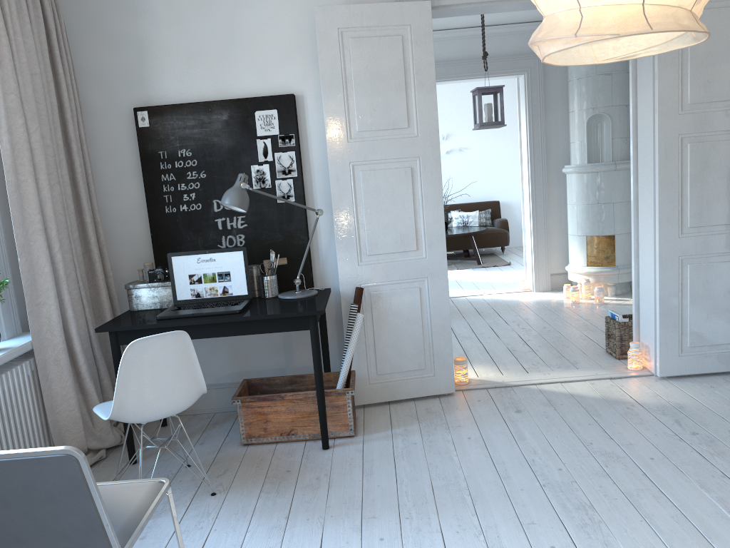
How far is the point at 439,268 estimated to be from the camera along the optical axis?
3831 mm

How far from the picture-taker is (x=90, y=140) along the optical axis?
3792 mm

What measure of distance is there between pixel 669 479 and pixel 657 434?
1.56 feet

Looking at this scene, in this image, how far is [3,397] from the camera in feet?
9.41

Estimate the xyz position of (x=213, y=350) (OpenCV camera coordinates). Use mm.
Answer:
(-960, 412, 4007)

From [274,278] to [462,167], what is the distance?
765cm

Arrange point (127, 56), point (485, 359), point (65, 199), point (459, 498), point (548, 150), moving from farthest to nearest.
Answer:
point (548, 150)
point (485, 359)
point (127, 56)
point (65, 199)
point (459, 498)

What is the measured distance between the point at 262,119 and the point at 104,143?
97cm

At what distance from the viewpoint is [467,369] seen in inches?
162

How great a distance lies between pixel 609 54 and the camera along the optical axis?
1360 millimetres

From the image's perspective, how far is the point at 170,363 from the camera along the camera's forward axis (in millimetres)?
2730

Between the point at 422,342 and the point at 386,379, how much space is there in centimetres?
32

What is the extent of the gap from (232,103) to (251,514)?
2.29 m

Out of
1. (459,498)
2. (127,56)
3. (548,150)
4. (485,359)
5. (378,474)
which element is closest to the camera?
(459,498)

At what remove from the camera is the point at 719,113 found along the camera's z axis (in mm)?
3669

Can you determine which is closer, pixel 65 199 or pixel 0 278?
pixel 0 278

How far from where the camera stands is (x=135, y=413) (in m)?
2.71

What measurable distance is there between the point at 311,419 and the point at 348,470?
1.51 ft

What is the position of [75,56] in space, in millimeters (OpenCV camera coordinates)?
(-1697, -1347, 3711)

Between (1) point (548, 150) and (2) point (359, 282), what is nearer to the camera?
(2) point (359, 282)

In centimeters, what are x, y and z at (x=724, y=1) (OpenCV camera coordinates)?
(203, -160, 357)

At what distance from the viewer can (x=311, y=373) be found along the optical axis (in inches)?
159

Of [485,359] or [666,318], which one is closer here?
[666,318]
